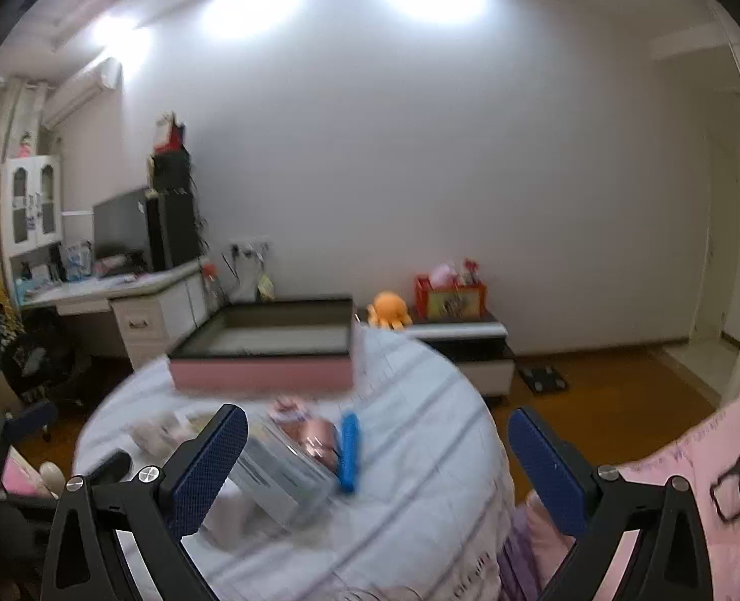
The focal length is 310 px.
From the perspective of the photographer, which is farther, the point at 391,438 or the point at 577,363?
the point at 577,363

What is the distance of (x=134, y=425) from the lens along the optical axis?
25.0 centimetres

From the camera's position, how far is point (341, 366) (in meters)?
0.39

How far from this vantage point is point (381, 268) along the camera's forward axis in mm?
1569

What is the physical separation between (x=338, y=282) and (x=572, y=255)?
4.505 feet

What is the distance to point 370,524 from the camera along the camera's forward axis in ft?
0.66

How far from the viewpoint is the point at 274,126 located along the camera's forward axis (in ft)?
4.41

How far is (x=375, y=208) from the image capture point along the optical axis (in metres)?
1.48

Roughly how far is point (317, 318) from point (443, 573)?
49.8 cm

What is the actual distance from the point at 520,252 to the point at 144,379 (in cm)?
170.3

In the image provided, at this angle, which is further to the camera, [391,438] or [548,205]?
[548,205]

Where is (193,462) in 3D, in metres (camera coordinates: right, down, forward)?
(-0.049, 0.043, 0.066)

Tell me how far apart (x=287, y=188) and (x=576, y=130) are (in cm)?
167.3

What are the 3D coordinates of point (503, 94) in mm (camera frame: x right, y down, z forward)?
(702, -1119, 1290)

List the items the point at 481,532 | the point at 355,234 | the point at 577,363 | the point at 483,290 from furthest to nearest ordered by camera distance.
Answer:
the point at 577,363 → the point at 355,234 → the point at 483,290 → the point at 481,532

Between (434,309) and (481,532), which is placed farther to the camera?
(434,309)

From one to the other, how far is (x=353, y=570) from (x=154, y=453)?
0.23m

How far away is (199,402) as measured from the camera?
36.0cm

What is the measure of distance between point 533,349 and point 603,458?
88.2 cm

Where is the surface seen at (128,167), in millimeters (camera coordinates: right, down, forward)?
(-1476, -845, 1348)

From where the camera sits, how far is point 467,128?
1.36 metres

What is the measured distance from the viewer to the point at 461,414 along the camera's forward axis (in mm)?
333

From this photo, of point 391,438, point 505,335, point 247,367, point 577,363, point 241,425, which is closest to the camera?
point 241,425
